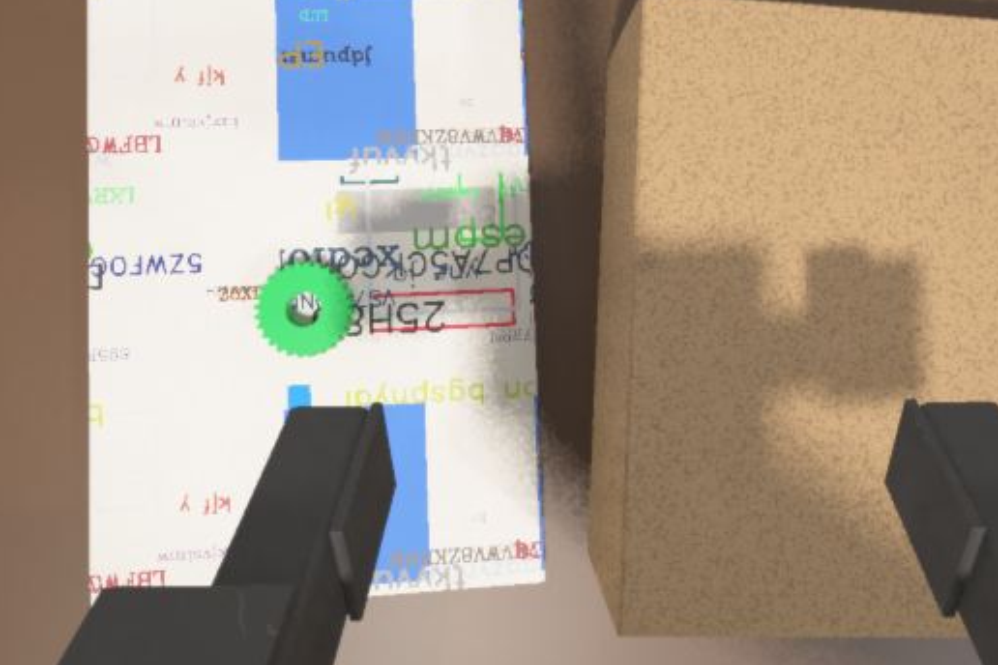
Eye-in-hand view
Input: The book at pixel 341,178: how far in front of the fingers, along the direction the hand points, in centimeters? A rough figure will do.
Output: 11 centimeters
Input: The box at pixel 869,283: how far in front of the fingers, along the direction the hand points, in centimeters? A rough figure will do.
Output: 6 centimeters
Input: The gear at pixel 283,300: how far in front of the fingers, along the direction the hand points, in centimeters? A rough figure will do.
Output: 8 centimeters
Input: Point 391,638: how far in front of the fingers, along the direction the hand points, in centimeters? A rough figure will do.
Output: 4 centimeters
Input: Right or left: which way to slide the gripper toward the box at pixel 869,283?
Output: right
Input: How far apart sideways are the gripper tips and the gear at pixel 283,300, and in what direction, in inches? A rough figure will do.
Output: left by 4 inches
